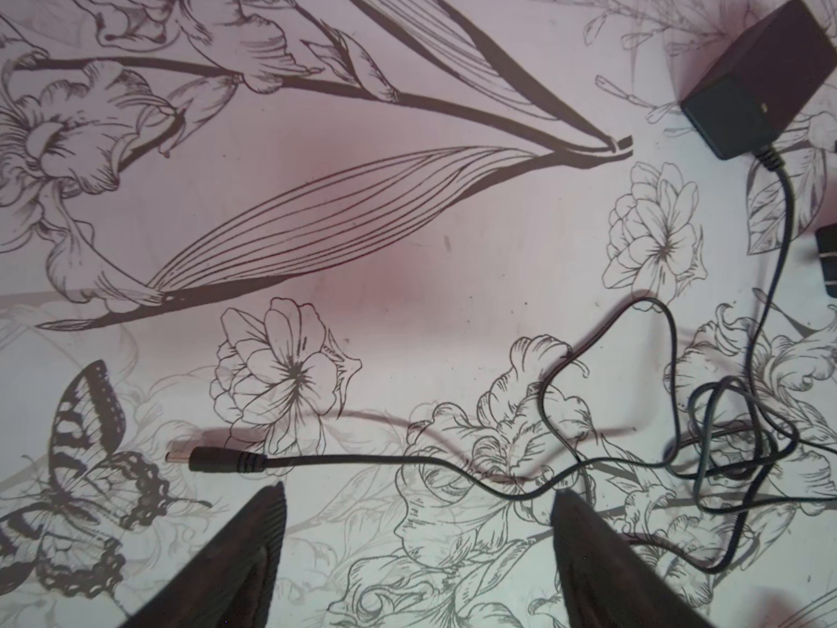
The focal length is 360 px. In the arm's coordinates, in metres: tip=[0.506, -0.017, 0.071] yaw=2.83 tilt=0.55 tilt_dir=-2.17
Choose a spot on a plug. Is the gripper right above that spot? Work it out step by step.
Plug: pixel (775, 65)
Spot straight below the gripper: (391, 445)
Gap right in the image ≈ 0.155 m
Gap up in the image ≈ 0.145 m
Image right, in the arm's axes = (cos(yaw), sin(yaw)) = (cos(2.83), sin(2.83)) = (-0.952, 0.307)
Image up, in the arm's axes = (-sin(yaw), cos(yaw)) = (-0.307, -0.952)
Move = gap right × image right + gap up × image up = 0.155 × (-0.952, 0.307) + 0.145 × (-0.307, -0.952) = (-0.192, -0.090) m
New position = tip + move = (0.506, -0.017) + (-0.192, -0.090) = (0.314, -0.107) m
Length of the move = √((-0.192)² + (-0.090)²) = 0.212 m
Lined up (within 0.02 m)? 0.212 ≥ 0.02, so no
